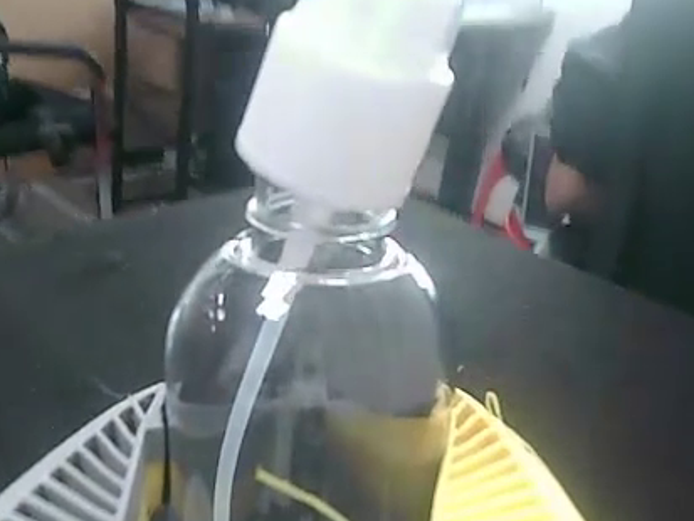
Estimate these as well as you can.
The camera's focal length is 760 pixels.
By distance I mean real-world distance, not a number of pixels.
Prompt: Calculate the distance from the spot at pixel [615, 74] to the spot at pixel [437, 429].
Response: 0.559 metres

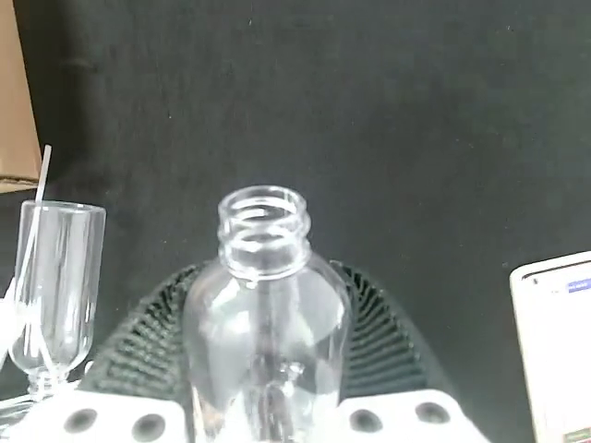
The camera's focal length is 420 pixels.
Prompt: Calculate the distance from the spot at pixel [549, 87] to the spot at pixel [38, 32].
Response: 0.321 metres

